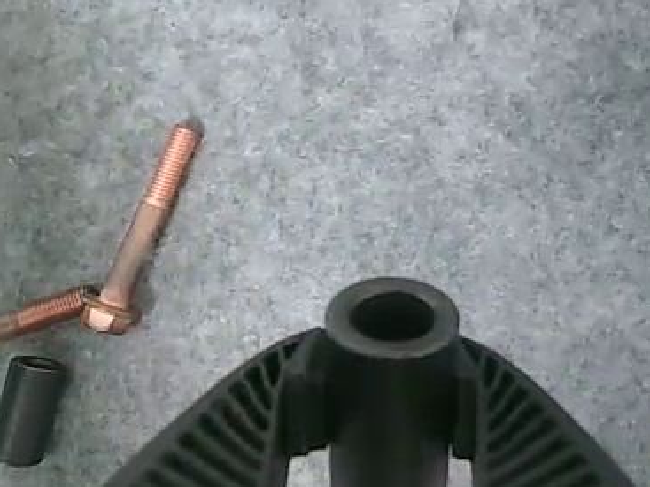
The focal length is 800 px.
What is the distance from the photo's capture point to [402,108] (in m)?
0.264

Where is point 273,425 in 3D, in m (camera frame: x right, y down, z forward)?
(-0.007, 0.024, 0.110)

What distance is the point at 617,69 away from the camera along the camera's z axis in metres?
0.240

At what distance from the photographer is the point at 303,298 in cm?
27.1

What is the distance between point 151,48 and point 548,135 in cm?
14.7

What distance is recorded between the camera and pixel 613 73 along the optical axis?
240 millimetres

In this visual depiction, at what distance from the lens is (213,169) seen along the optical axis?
286 millimetres

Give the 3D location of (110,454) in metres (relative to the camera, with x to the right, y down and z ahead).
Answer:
(-0.073, 0.072, 0.291)

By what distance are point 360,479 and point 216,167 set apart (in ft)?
0.574

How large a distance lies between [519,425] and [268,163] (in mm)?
185

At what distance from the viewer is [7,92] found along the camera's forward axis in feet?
1.046

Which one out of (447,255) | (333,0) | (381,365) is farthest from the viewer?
(333,0)

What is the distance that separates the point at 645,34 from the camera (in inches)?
9.36

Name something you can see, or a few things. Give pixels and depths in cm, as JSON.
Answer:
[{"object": "black sleeve", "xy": [388, 473], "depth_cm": 12.6}, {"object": "loose sleeve", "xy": [23, 408], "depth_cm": 28.9}]

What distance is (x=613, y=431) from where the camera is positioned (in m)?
0.233

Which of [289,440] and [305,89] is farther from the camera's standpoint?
[305,89]

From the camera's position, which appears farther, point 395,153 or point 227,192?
point 227,192

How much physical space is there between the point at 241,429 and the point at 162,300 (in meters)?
0.185
